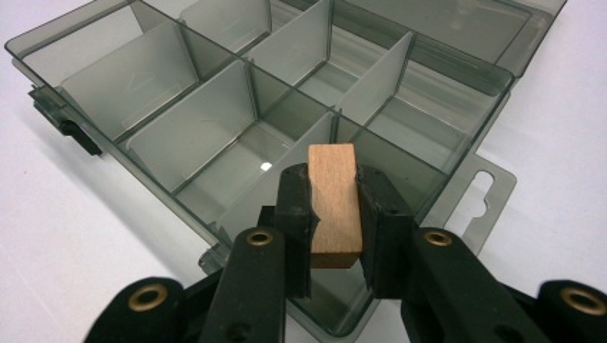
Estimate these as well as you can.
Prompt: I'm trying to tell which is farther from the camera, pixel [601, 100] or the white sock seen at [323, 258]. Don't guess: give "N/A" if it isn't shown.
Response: N/A

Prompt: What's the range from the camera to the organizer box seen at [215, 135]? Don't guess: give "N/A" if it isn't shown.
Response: Roughly 5.8 inches.

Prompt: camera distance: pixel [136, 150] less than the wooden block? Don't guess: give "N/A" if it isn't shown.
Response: Nope.

